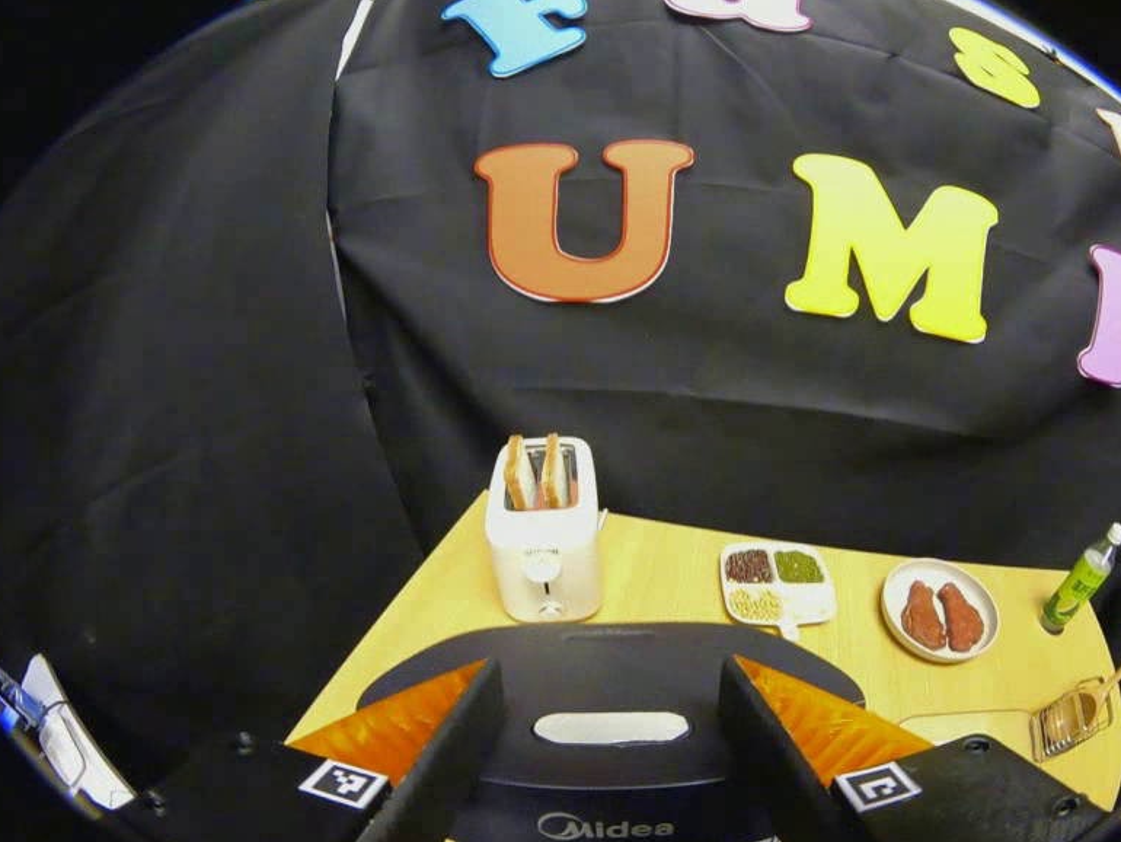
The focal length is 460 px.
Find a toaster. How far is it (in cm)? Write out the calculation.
Location: (545, 539)
Edge pixels: (485, 530), (599, 528)
Apparent size = sqrt((599 - 485)**2 + (530 - 528)**2) = 114 px
Actual size ~ 11.5 cm
Distance from the camera = focal length * actual size / apparent size = 460 * 11.5 / 114 = 46.4 cm
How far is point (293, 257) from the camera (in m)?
0.552
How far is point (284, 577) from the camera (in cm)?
72.0
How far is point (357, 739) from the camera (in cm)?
8.5
